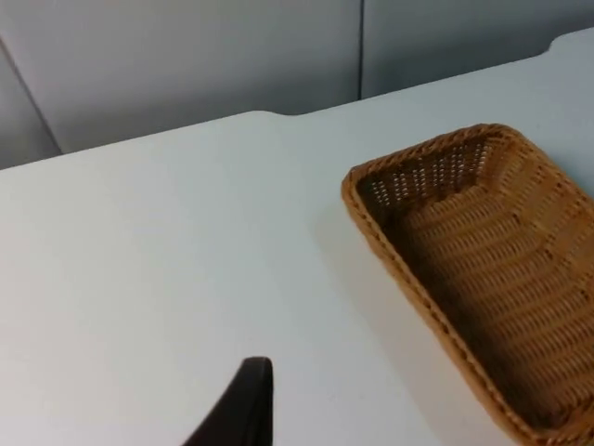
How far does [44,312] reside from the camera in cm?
54.7

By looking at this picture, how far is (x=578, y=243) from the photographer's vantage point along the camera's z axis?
535 millimetres

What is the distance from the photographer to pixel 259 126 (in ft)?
2.315

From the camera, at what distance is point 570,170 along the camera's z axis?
63.1 centimetres

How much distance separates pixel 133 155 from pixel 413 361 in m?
0.406

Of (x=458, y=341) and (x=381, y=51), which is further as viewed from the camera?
(x=381, y=51)

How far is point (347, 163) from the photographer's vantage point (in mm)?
656

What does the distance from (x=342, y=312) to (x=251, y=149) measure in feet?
0.821

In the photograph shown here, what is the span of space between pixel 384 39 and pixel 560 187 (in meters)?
0.316

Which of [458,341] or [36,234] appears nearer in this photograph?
[458,341]

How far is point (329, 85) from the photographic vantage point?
774mm

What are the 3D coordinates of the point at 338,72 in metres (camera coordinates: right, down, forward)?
(0.051, -0.214, 0.763)

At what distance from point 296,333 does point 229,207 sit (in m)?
0.174

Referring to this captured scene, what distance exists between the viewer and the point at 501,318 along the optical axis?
51.4 cm

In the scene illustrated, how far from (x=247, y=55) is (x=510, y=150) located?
33.3 cm

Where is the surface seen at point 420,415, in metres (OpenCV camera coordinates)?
(0.098, 0.148, 0.465)

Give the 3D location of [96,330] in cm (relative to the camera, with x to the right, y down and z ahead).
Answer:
(-18.9, 9.0, 53.2)

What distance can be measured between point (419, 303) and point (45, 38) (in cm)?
48.2

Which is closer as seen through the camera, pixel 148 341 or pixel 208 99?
pixel 148 341

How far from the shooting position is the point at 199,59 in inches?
27.17

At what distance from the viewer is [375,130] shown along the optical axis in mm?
689
